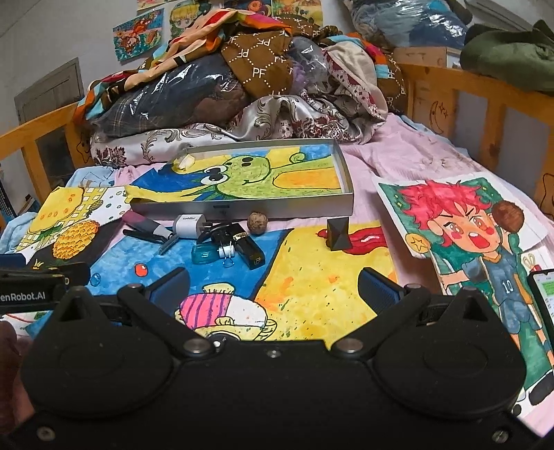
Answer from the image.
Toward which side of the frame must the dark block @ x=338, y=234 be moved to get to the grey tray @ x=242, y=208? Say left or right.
left
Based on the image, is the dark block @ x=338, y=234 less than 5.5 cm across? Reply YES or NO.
YES
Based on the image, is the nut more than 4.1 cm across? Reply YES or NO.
NO
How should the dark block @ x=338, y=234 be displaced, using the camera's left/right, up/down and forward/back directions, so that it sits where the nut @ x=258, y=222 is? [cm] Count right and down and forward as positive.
[-9.6, -1.3, +3.2]
